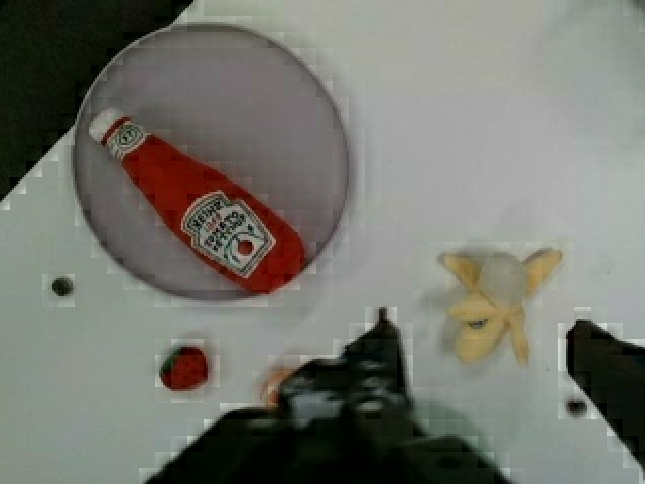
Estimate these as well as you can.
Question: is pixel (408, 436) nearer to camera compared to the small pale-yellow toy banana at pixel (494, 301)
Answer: yes

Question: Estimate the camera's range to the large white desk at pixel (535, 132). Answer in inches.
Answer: roughly 22.8 in

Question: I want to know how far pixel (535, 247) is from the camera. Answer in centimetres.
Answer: roughly 57.5 cm

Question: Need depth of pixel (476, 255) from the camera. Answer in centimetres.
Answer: roughly 57.6 cm

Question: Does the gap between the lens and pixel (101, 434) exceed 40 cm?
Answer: yes

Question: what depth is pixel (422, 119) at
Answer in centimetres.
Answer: roughly 58.3 cm

